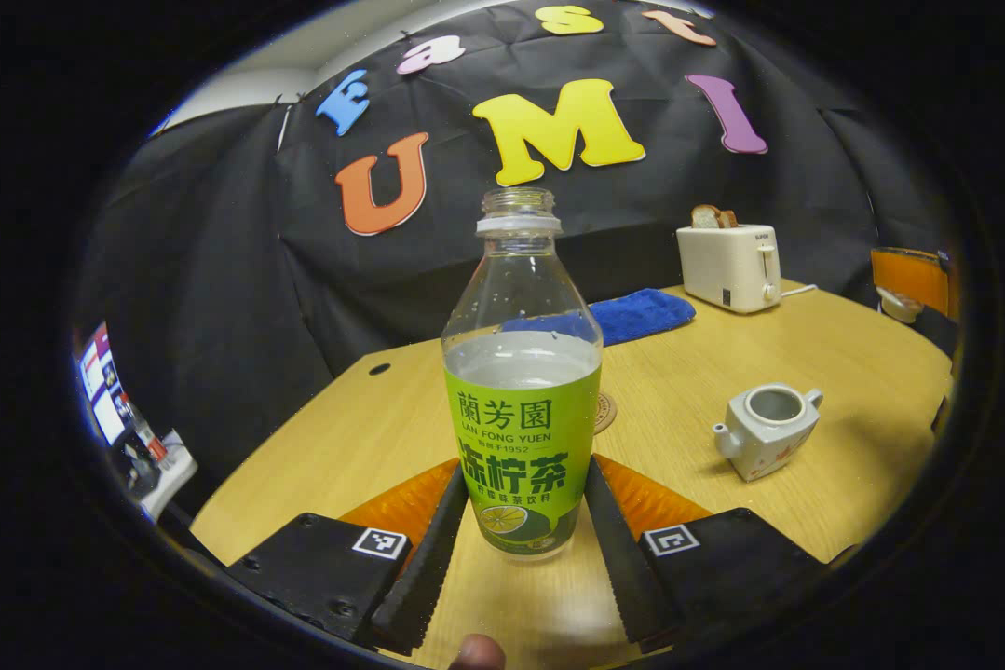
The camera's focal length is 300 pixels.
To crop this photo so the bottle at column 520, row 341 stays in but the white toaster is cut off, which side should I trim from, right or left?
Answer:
right
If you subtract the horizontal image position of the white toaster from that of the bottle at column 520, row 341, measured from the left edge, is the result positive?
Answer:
no
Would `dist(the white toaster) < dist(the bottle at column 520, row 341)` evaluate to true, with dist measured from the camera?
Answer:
no
